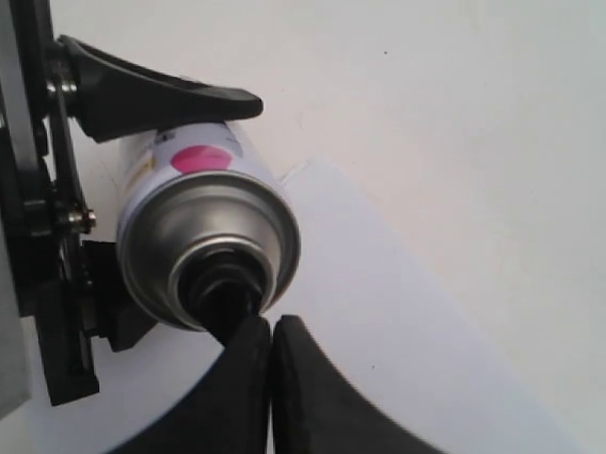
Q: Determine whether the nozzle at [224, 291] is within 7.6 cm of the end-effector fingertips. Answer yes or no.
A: yes
